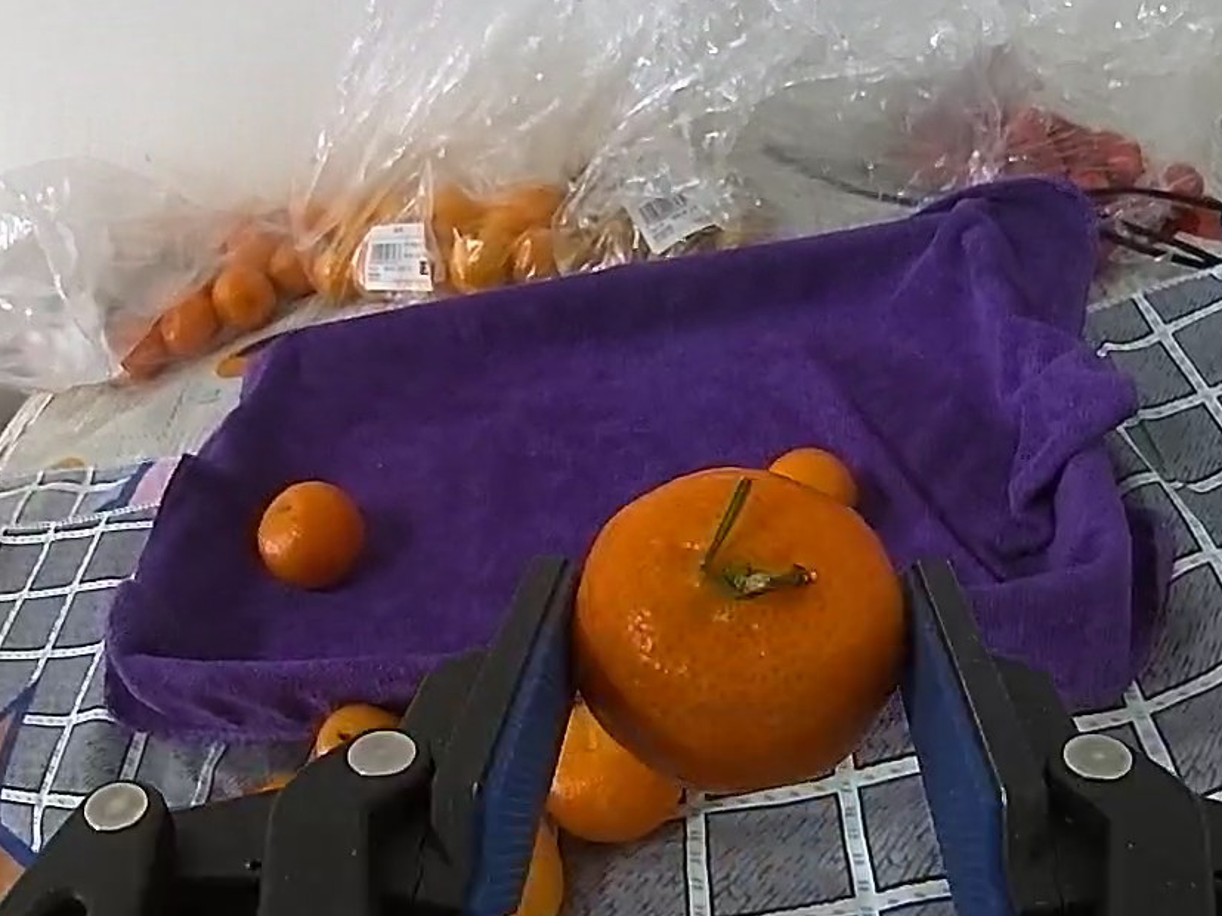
If you're looking at the big stemmed mandarin seen at 738,628 in the image and want to look at the small mandarin seen at 311,532 next, which way do you shift your gaze, right or left?
left
To increase the gap between the big stemmed mandarin seen at 738,628 and the small mandarin seen at 311,532 by moving only the big stemmed mandarin seen at 738,628, do I sweep it right or left in the image?
right
